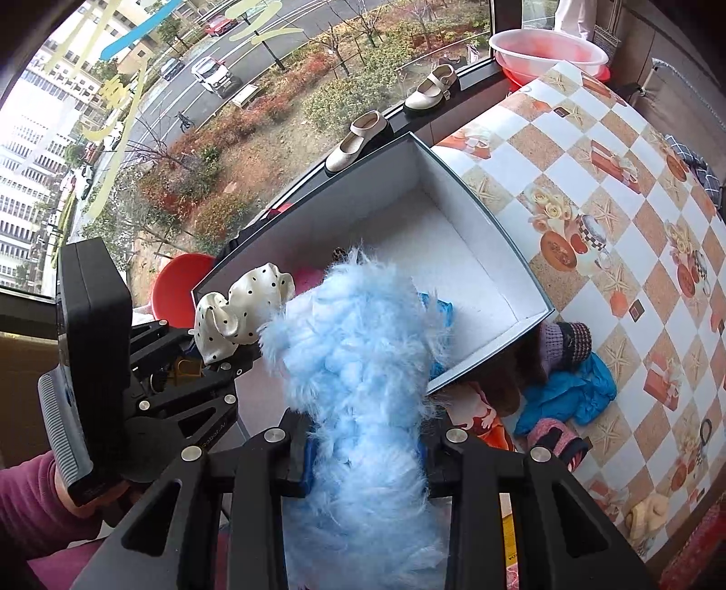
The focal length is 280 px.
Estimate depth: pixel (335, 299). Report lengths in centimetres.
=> 9.8 centimetres.
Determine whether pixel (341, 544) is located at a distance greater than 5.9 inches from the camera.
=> No.
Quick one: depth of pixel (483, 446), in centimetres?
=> 7.2 centimetres.
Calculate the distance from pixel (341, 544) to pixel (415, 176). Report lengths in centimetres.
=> 32.8 centimetres.
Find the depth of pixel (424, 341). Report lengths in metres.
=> 0.094 metres.
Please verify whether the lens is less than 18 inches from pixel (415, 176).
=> Yes.
